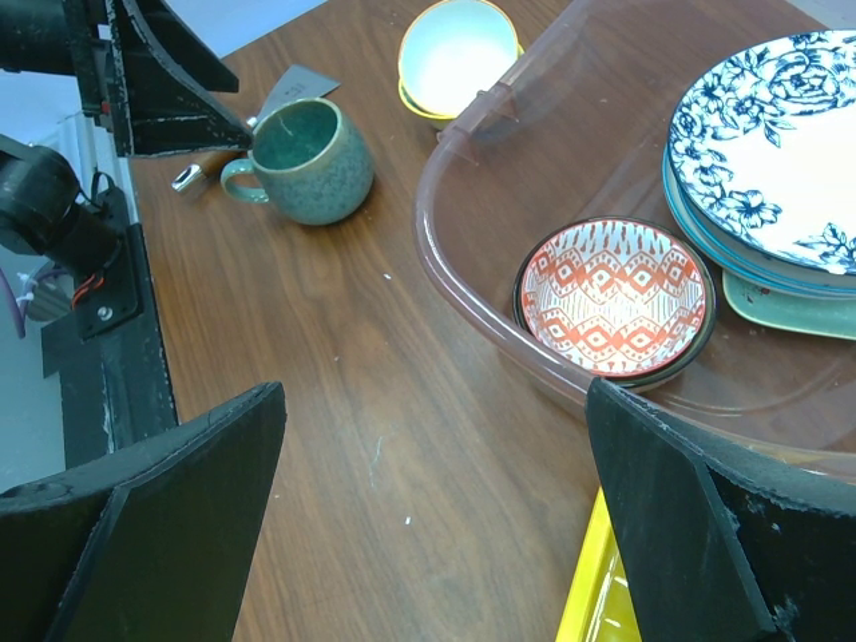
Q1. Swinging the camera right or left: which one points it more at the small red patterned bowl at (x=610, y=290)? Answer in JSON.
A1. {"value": "right"}

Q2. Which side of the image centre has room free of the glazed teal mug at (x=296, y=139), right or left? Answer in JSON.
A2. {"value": "right"}

